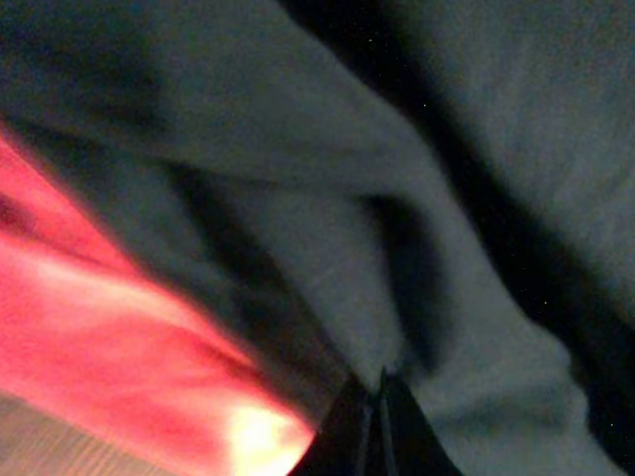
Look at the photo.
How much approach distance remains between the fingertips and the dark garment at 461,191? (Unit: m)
0.038 meters.
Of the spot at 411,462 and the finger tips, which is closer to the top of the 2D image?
The finger tips.
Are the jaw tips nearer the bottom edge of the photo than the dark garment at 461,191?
Yes.
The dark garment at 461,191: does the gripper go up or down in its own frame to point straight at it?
Up.
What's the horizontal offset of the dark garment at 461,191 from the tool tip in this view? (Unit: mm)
23 millimeters right.
